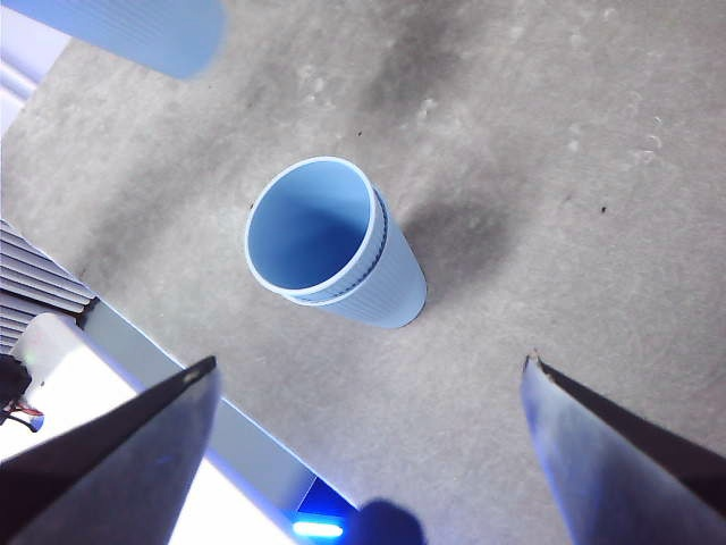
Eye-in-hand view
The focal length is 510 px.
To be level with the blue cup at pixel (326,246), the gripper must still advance 21.7 cm.
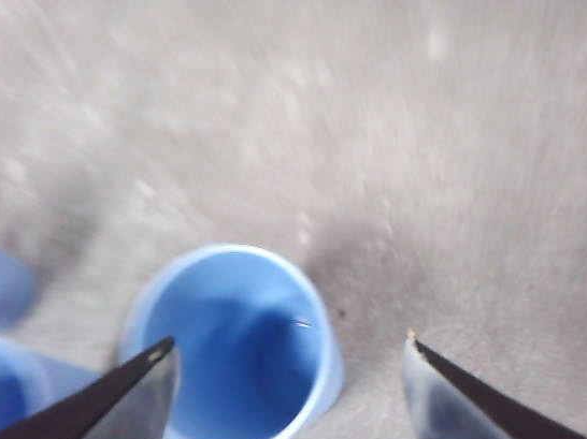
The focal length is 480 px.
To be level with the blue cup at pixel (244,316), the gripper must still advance 11.1 cm.
